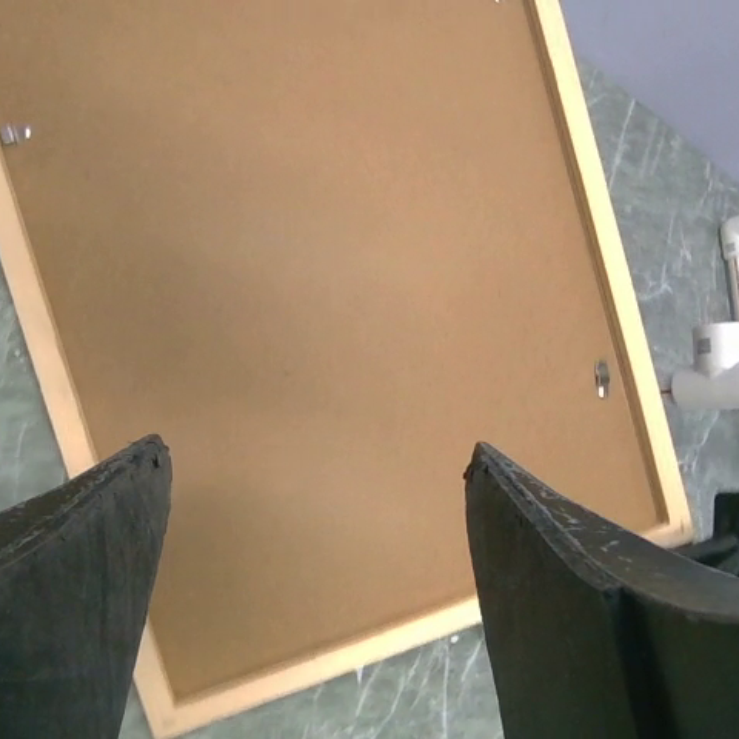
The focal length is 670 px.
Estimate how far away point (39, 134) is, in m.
0.34
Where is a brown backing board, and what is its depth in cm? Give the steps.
Position in the image: (299, 200)
Opposite edges: (37, 370), (606, 194)
Span in pixels = sqrt((606 - 37)^2 + (370 - 194)^2) = 596 px
True span ≈ 33.7 cm
Distance = focal length * true span / span in pixels = 670 * 33.7 / 596 = 37.9 cm
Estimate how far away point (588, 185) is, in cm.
39.1
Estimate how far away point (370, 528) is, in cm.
37.6
